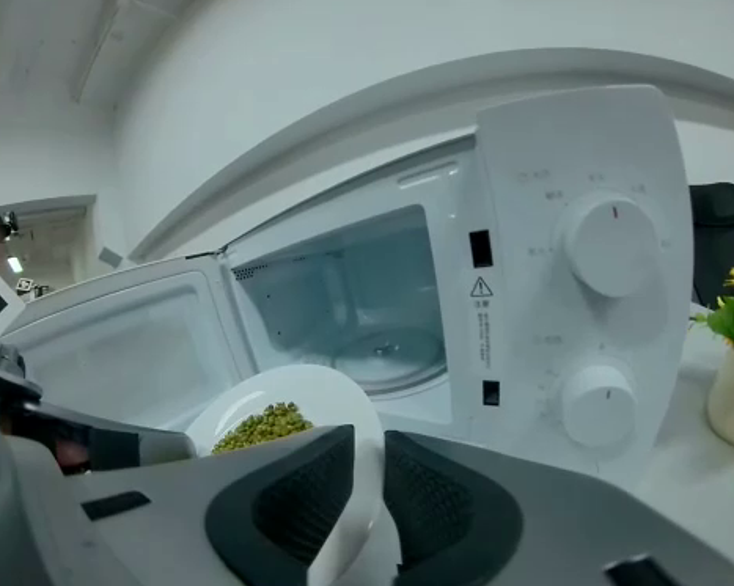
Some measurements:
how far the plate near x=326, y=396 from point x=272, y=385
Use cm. 4.3 centimetres
